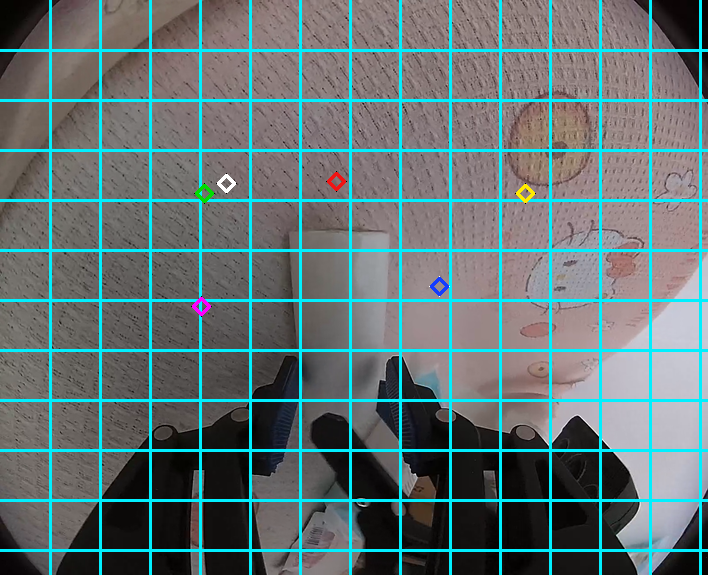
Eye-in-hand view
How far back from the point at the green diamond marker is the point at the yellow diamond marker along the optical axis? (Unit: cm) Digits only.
5.5
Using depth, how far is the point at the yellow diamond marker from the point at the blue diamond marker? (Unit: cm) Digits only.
11.8
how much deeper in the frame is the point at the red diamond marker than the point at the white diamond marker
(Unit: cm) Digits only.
2.9
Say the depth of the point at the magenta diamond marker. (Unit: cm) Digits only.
9.7
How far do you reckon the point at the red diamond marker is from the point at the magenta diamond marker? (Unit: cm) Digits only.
8.5
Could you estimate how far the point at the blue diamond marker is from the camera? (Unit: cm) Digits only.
24.0
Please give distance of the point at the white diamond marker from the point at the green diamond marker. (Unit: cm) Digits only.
1.1
